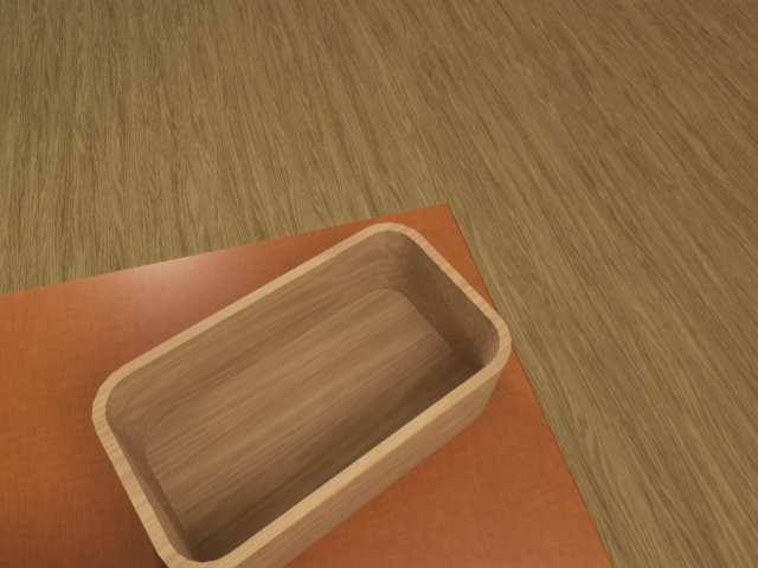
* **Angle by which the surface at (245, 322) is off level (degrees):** 90
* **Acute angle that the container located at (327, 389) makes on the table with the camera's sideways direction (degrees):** 37
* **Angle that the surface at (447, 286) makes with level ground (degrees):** 90
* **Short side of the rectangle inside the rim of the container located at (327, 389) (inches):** 4.5
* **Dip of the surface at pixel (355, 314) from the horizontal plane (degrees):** 0
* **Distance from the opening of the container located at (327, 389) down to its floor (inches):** 2.8
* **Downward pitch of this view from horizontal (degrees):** 57
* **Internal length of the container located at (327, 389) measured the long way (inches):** 8.2
